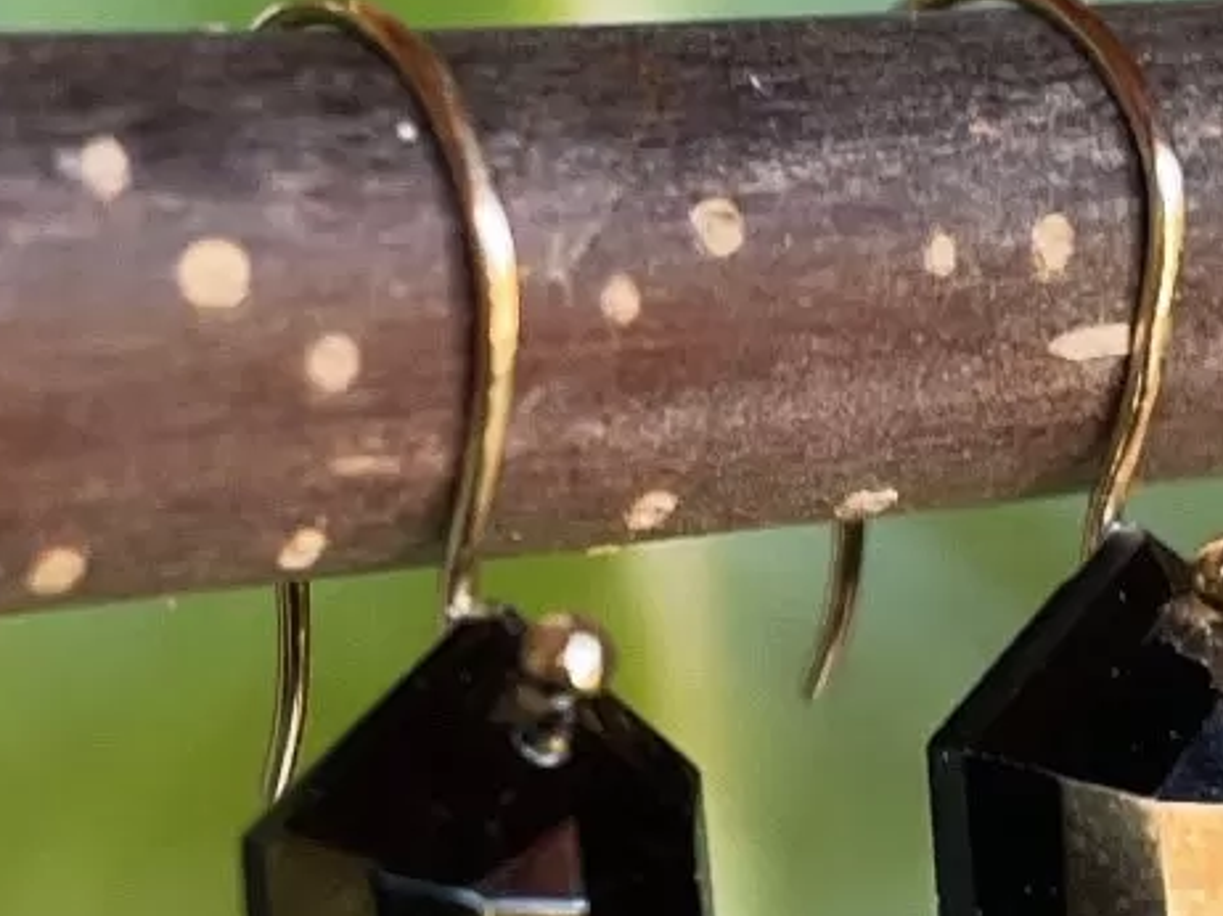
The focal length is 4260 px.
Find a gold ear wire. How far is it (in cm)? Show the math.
Location: (477, 387)
Edge pixels: (268, 803), (430, 41)
Apparent size = sqrt((430 - 268)**2 + (803 - 41)**2) = 779 px
Actual size ~ 1.8 cm
Distance = focal length * actual size / apparent size = 4260 * 1.8 / 779 = 9.8 cm
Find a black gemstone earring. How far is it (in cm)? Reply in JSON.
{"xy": [475, 909], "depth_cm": 9.8}
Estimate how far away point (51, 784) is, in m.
0.120
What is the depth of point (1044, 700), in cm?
10.4
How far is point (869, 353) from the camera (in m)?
0.101
